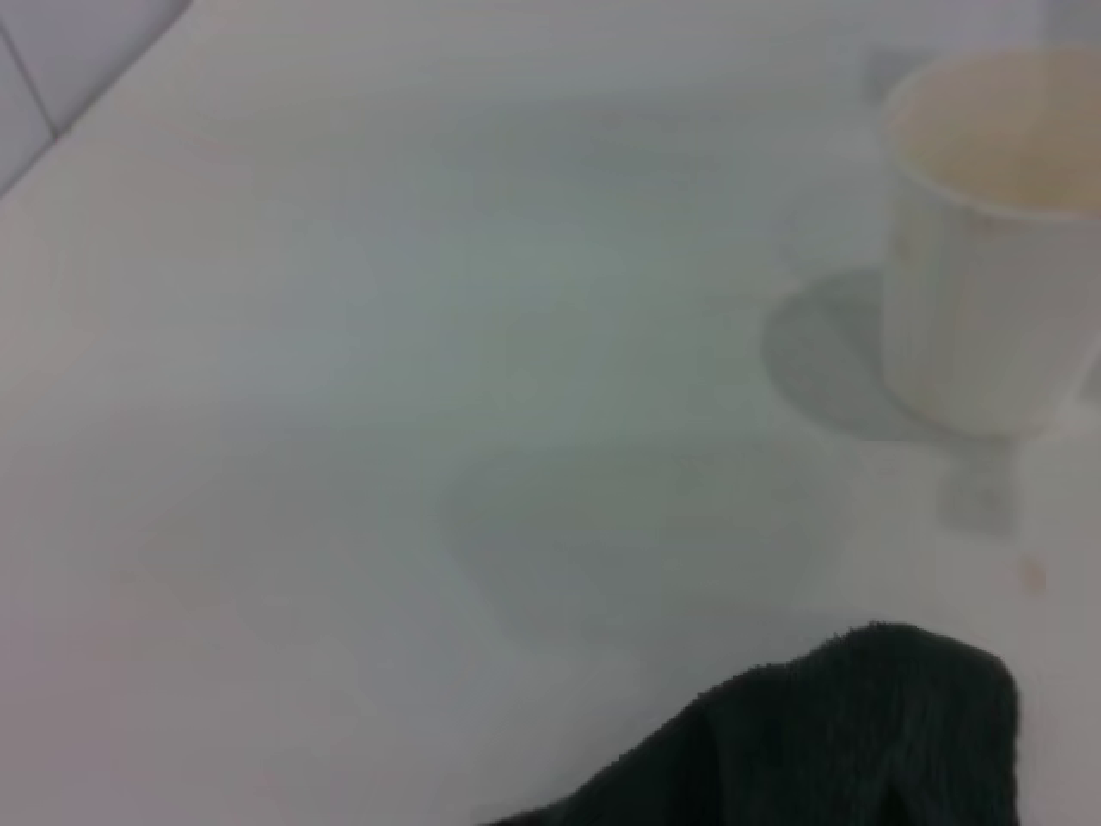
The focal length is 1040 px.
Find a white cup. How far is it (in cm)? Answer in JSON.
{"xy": [991, 296], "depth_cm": 24.3}
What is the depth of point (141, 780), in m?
0.245
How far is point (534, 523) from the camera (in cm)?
28.4
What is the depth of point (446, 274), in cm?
36.3
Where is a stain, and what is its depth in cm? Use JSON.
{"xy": [1034, 577], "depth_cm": 25.8}
